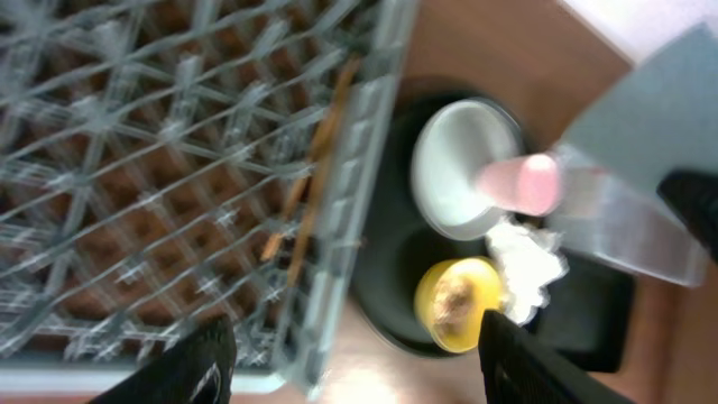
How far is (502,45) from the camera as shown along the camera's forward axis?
0.545 meters

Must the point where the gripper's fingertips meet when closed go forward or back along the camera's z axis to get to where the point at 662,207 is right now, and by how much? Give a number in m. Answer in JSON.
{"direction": "forward", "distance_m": 0.091}

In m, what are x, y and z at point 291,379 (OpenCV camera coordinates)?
(-0.065, 0.168, 0.344)

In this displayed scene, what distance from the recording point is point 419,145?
0.459 m

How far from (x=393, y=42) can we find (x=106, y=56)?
0.248 metres

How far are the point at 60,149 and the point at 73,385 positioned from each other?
19.3 cm

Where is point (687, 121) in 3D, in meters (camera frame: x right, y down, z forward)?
(0.158, -0.039, 0.175)

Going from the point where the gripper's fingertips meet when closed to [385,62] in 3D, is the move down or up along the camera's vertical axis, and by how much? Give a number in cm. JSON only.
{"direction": "up", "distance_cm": 16.5}

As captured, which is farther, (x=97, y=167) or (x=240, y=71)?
(x=240, y=71)

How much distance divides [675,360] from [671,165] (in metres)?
0.970

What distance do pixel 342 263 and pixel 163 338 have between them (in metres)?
0.182

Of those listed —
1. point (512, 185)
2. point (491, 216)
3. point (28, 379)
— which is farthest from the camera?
point (491, 216)

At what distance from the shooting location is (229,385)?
0.093m

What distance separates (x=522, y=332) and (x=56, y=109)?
1.198ft

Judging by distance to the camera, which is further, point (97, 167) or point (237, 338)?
point (237, 338)

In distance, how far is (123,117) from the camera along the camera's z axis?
0.311 metres

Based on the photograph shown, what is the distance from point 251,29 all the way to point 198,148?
5.08 inches

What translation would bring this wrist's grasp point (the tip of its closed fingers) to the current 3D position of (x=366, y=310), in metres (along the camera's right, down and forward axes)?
(0.009, 0.097, 0.347)

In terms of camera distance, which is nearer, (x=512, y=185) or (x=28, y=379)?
(x=28, y=379)

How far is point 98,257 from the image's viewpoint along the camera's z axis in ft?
1.021

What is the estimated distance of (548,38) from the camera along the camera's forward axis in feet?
1.949

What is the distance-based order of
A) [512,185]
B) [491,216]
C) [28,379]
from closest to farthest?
[28,379], [512,185], [491,216]

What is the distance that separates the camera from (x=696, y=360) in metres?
0.816

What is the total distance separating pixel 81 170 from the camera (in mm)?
299

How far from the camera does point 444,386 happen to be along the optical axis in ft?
1.706

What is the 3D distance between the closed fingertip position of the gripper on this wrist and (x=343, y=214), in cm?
24.8

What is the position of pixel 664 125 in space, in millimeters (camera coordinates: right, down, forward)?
(151, -38, 178)
